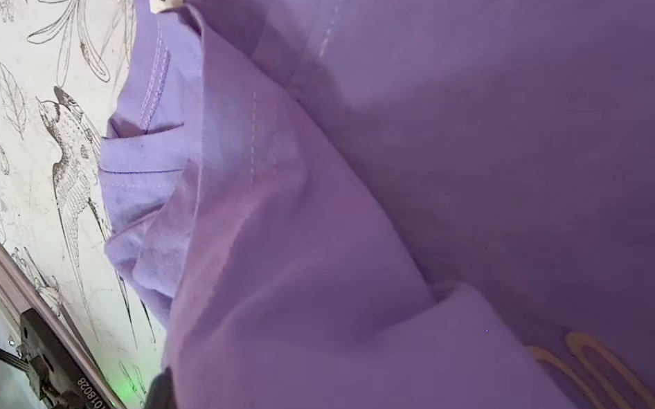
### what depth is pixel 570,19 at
4.5 in

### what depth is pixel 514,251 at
5.4 in

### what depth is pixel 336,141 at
5.9 in

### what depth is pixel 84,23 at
7.8 in

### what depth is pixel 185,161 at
7.2 in

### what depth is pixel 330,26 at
5.4 in

